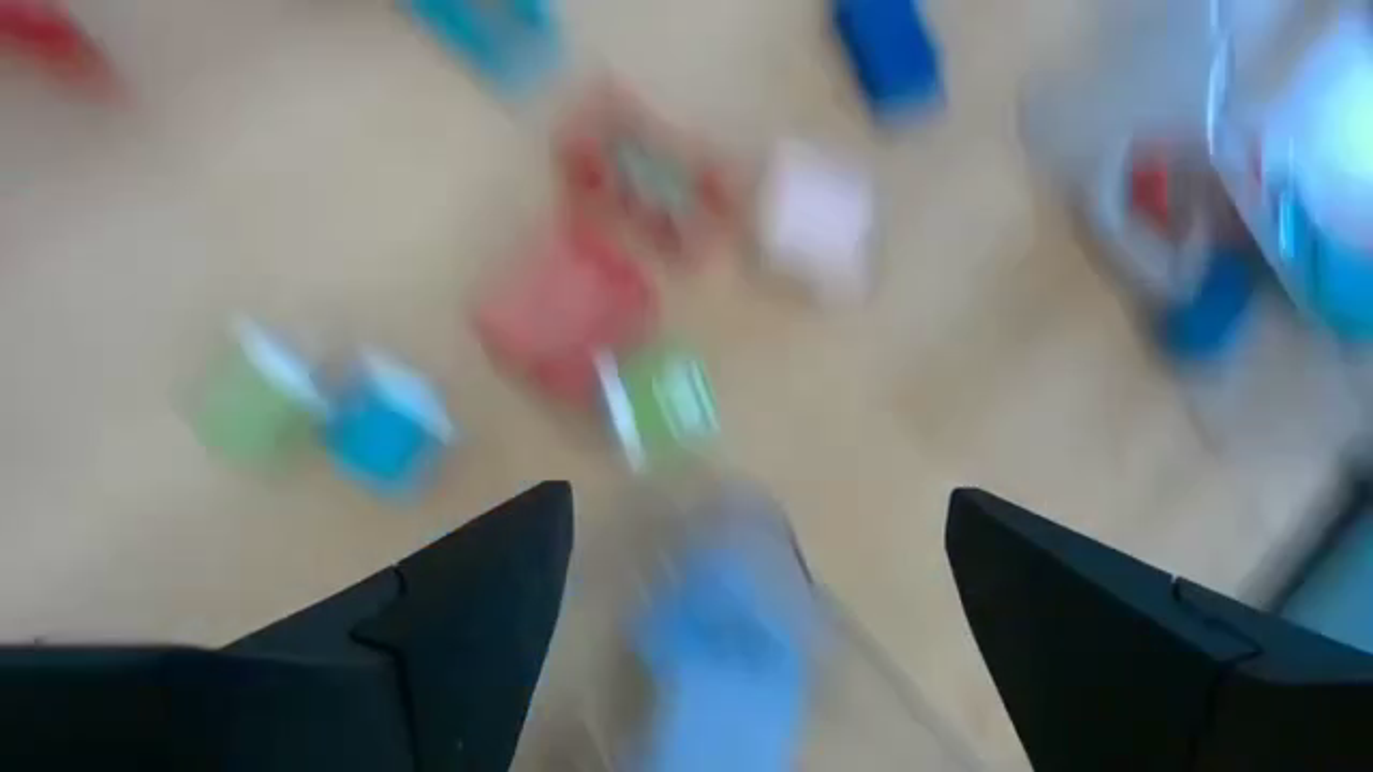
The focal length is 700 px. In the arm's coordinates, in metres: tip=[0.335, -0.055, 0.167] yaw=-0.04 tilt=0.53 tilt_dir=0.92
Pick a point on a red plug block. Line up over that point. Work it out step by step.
Red plug block: pixel (569, 309)
Going straight down, the gripper lands at: (581, 474)
Gap right in the picture ≈ -0.008 m
Gap up in the picture ≈ 0.060 m
Picture right, in the arm's axes = (cos(yaw), sin(yaw)) = (cos(-0.04), sin(-0.04)) = (0.999, -0.040)
Picture up, in the arm's axes = (-sin(yaw), cos(yaw)) = (0.040, 0.999)
Move = gap right * picture right + gap up * picture up = -0.008 * (0.999, -0.040) + 0.060 * (0.040, 0.999) = (-0.006, 0.060) m
Goal = tip + move = (0.335, -0.055) + (-0.006, 0.060) = (0.329, 0.005) m
Length of the move = sqrt((-0.006)^2 + 0.060^2) = 0.060 m
Already lined up (within 0.02 m)? 0.060 >= 0.02, so no
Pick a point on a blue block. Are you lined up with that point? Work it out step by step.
Blue block: pixel (884, 54)
Going straight down, the gripper lands at: (581, 474)
Gap right in the picture ≈ 0.128 m
Gap up in the picture ≈ 0.181 m
Picture right, in the arm's axes = (cos(yaw), sin(yaw)) = (cos(-0.04), sin(-0.04)) = (0.999, -0.040)
Picture up, in the arm's axes = (-sin(yaw), cos(yaw)) = (0.040, 0.999)
Move = gap right * picture right + gap up * picture up = 0.128 * (0.999, -0.040) + 0.181 * (0.040, 0.999) = (0.135, 0.176) m
Goal = tip + move = (0.335, -0.055) + (0.135, 0.176) = (0.470, 0.121) m
Length of the move = sqrt(0.135^2 + 0.176^2) = 0.222 m
Lined up (within 0.02 m)? 0.222 >= 0.02, so no
